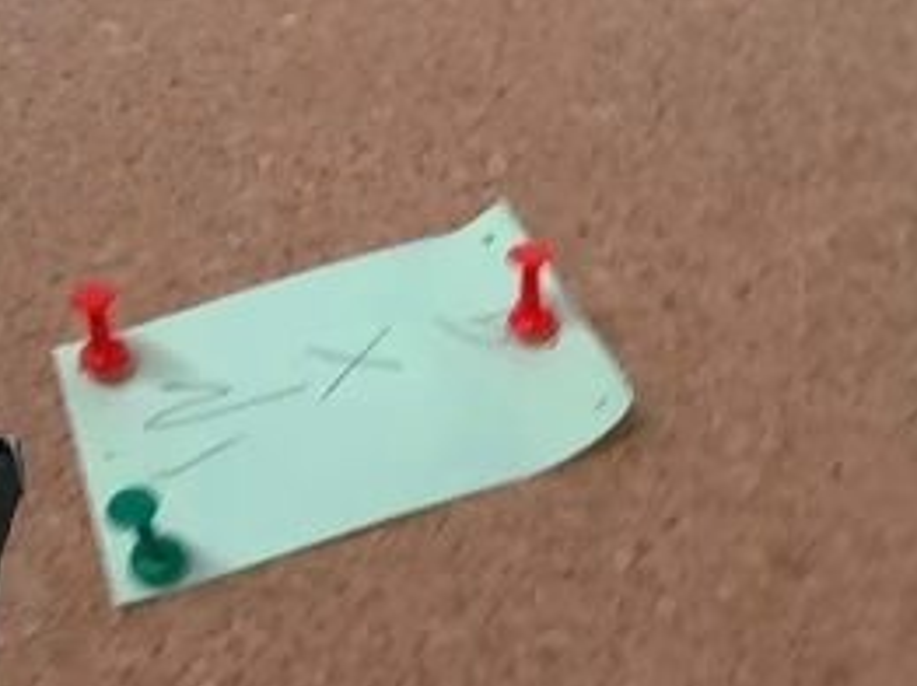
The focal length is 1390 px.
<question>What's your best estimate of how long the pale green square paper note is?</question>
<answer>around 7.7 centimeters</answer>
